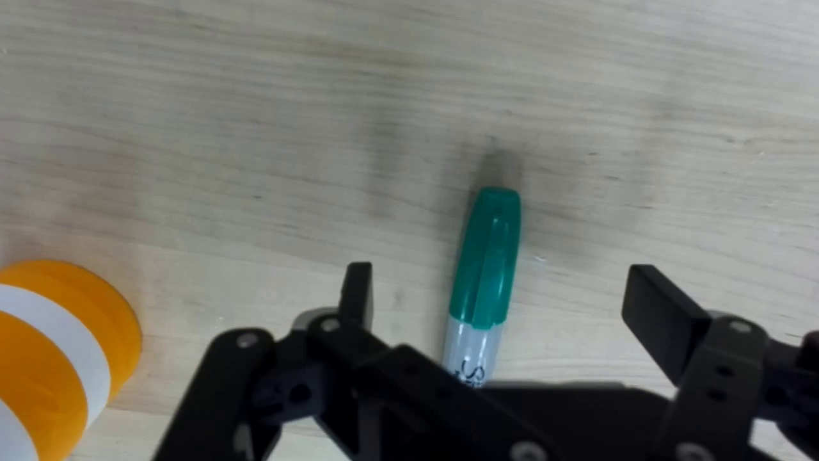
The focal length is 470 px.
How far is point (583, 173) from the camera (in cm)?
17.0
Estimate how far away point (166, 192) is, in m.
0.175
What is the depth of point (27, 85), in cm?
16.1
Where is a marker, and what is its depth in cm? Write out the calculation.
Pixel: (486, 268)
Edge pixels: (453, 279), (511, 291)
Size in pixels = √((511 - 453)² + (291 - 279)²) = 59 px
Actual size ≈ 2.1 cm
Distance from the camera = focal length × actual size / size in pixels = 470 × 2.1 / 59 = 16.7 cm
